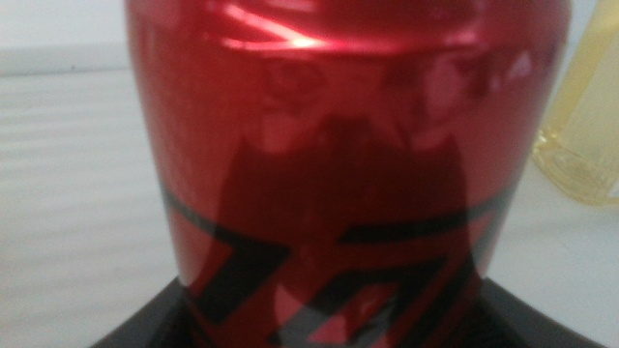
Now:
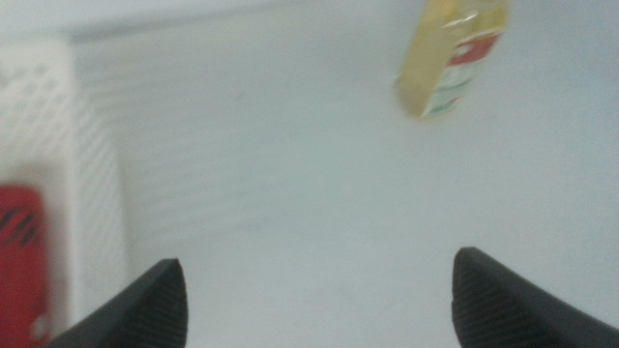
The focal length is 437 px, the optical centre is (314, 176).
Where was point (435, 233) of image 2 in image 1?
out of view
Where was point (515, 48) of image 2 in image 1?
out of view
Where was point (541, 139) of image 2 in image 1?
out of view
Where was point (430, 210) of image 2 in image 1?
out of view
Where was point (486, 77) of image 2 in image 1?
out of view
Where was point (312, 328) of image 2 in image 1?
out of view
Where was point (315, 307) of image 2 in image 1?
out of view
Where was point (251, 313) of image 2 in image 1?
out of view
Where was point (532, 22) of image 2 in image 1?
out of view
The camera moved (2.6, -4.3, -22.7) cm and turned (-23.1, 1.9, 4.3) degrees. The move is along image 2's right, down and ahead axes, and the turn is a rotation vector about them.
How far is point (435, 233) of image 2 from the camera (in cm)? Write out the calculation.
Same point in image 1: out of view, so can't triangulate
Depth by eye ≈ 41.7 cm
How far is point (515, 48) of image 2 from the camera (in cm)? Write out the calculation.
Same point in image 1: out of view, so can't triangulate
Depth by eye ≈ 52.8 cm
